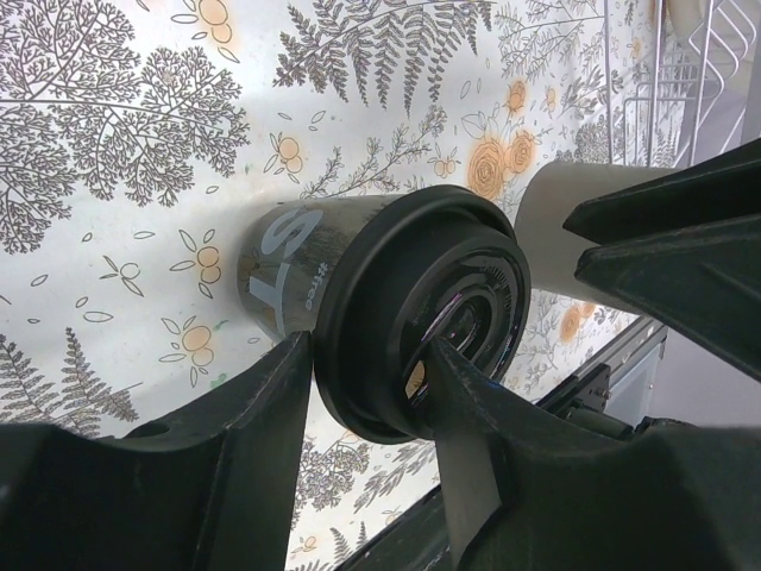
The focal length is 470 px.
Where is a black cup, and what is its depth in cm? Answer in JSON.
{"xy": [384, 273], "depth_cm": 13.2}
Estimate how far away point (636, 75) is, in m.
0.42
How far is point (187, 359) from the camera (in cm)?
20.6
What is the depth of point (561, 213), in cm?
32.8
